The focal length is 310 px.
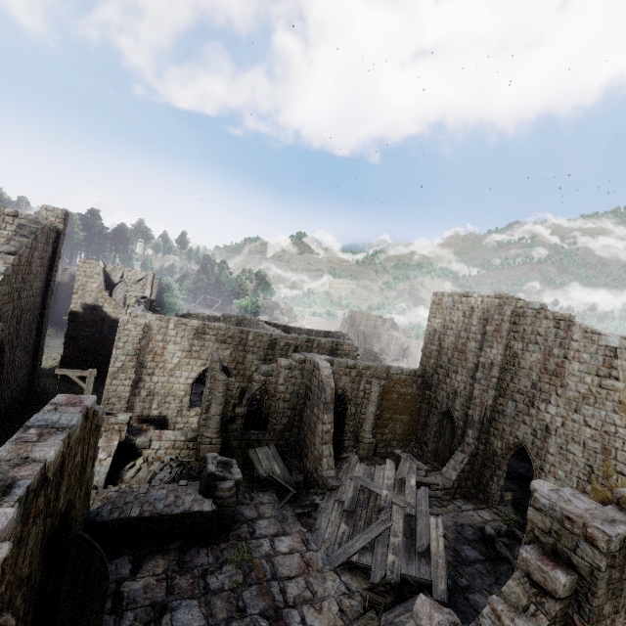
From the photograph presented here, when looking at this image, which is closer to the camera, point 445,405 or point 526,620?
point 526,620

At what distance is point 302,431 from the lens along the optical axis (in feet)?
59.9

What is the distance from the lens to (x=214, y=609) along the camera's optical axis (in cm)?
892

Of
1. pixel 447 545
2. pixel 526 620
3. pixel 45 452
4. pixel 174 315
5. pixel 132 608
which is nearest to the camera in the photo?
pixel 45 452

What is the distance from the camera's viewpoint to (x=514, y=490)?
20.1 m

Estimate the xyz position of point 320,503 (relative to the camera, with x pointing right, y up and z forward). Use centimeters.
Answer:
(32, -841, 1384)

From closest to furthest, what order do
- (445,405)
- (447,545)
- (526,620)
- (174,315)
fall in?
(526,620) < (447,545) < (445,405) < (174,315)

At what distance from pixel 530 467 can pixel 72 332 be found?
39943mm

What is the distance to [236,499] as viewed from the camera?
39.4 ft

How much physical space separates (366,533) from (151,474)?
9377 millimetres

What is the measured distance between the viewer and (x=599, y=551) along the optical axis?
568 cm

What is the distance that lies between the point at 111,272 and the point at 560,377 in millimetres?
39499

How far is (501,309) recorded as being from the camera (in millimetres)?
18594

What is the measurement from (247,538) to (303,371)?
8855mm

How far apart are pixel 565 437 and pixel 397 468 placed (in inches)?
321

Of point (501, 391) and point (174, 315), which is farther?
point (174, 315)

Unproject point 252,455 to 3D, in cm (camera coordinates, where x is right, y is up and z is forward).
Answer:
(-319, -754, 1658)

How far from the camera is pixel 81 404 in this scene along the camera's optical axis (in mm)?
6875

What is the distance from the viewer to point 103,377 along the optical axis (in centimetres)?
2970

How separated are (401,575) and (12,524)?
11844mm

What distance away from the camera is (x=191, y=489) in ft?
38.2

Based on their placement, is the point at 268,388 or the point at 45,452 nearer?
the point at 45,452

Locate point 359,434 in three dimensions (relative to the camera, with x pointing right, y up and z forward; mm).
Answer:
(3080, -8073, 20750)
